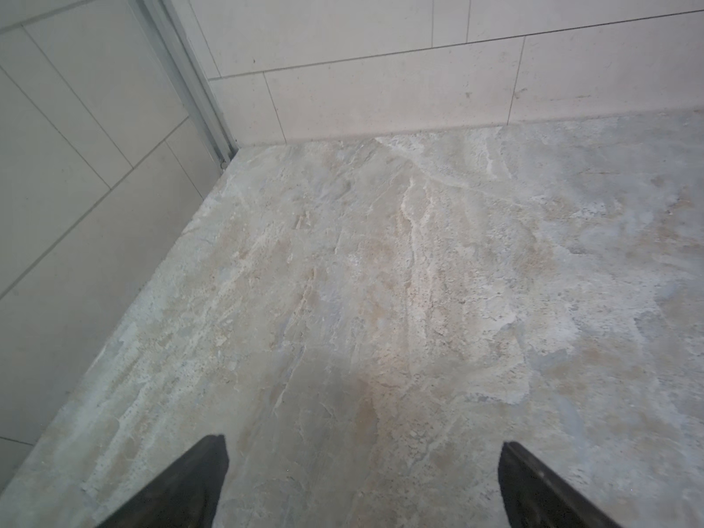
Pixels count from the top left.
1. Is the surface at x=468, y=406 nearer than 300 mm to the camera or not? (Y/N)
Y
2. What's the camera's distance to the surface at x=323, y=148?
39.1 cm
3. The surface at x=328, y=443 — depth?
16.9 cm
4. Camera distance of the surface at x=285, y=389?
19.5 cm
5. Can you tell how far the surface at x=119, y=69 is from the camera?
33.9 cm
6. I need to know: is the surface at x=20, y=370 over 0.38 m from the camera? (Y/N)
N
